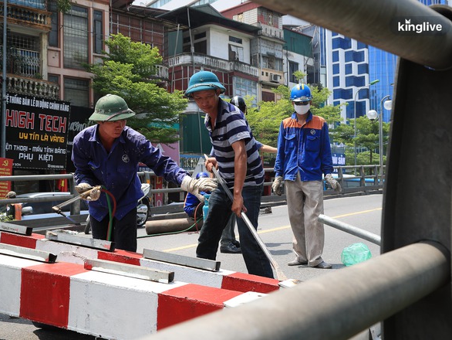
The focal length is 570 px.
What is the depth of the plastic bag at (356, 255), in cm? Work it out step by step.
Opposite edges: (340, 259), (369, 248)
Physical span ≈ 28.9 cm
Span in the image = sqrt((369 - 340)^2 + (259 - 248)^2) = 31 px
Distance = focal length * physical span / span in the image = 570 * 28.9 / 31 = 531.4 cm
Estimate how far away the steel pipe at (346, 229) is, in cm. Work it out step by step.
Opposite edges: (318, 216), (380, 241)
Physical span ≈ 22.8 cm
Span in the image = sqrt((380 - 318)^2 + (241 - 216)^2) = 67 px
Distance = focal length * physical span / span in the image = 570 * 22.8 / 67 = 194.0 cm
